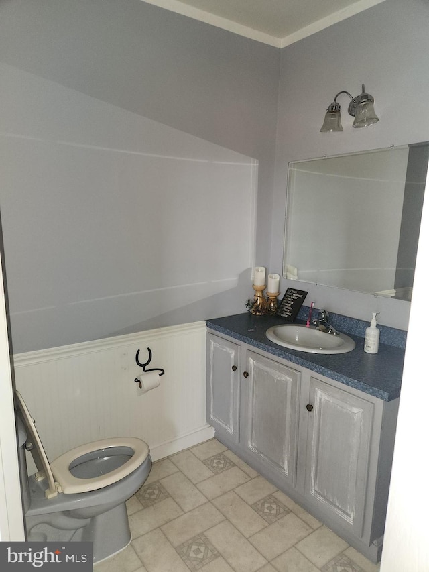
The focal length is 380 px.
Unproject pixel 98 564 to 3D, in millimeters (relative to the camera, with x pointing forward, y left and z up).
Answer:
(1685, 511, -1229)

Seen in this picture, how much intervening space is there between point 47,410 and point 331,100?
90.7 inches

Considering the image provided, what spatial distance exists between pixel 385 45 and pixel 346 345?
1.53 m

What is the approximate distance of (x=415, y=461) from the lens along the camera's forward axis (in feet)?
1.60

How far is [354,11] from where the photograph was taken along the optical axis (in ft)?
6.68

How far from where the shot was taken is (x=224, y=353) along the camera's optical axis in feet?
7.77

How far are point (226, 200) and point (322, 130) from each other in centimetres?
68

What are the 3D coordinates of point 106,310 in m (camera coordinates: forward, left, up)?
(2.06, 0.59, -0.13)

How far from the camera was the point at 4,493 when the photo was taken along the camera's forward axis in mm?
844

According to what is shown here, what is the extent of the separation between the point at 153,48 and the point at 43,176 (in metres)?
0.91

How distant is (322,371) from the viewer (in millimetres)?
1751

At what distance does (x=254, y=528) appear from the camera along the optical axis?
6.17 feet

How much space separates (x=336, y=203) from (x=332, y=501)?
1589mm

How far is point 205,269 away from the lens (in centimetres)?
240

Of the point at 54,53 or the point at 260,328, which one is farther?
the point at 260,328

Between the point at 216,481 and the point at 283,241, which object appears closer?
the point at 216,481

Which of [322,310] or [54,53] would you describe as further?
[322,310]

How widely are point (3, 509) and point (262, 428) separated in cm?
153

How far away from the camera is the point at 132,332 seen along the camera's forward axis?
2176mm

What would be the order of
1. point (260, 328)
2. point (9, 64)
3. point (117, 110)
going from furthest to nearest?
1. point (260, 328)
2. point (117, 110)
3. point (9, 64)

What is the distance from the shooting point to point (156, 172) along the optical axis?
2113 mm

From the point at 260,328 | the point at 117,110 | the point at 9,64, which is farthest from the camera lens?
the point at 260,328

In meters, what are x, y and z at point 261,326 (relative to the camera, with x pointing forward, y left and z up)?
(2.35, -0.29, -0.25)
